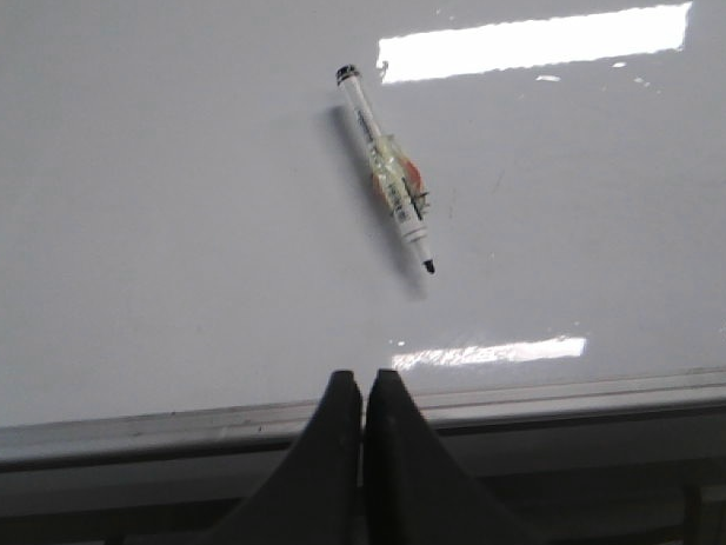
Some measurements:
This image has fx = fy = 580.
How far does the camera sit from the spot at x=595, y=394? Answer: 332 mm
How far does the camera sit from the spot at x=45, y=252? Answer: 341 mm
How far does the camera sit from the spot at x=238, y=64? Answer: 372 mm
